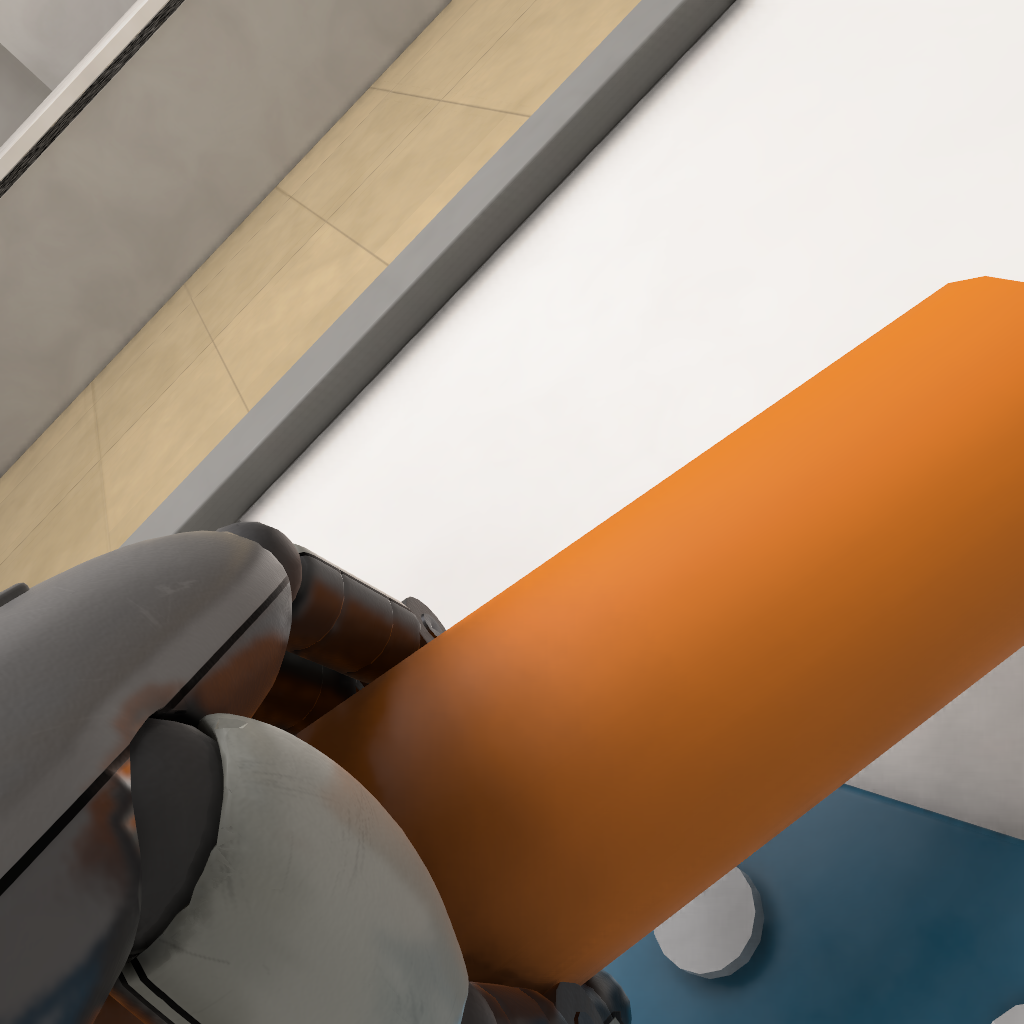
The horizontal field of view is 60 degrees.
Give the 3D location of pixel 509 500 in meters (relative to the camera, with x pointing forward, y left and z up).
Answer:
(0.311, 0.001, 0.004)

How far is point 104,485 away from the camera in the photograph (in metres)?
3.065

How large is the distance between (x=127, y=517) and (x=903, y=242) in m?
2.815

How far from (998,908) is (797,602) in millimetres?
79

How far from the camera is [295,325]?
9.224 feet

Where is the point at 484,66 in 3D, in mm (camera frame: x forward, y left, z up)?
(3125, 97, 1565)

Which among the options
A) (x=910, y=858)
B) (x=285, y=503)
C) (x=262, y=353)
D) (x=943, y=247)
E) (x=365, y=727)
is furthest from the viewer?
(x=262, y=353)

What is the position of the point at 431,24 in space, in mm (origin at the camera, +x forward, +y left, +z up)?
(3904, 353, 2139)

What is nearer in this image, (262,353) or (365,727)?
(365,727)

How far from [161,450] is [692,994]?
118.18 inches

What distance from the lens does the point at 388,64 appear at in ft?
12.887

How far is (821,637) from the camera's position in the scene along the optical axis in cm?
11.2

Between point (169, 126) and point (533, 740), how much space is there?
4.176 metres

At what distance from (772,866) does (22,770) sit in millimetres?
150

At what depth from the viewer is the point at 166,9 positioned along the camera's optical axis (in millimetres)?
3902

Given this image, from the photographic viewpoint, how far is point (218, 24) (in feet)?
11.811

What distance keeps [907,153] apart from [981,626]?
0.223 meters

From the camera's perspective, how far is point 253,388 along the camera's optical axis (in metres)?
2.724

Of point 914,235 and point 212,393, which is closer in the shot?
point 914,235

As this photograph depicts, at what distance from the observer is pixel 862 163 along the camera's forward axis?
0.975 ft

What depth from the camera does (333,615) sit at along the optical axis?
0.126 m

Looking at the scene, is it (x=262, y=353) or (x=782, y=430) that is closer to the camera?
(x=782, y=430)

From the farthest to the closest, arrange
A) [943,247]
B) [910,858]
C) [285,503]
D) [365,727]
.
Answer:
[285,503], [943,247], [910,858], [365,727]
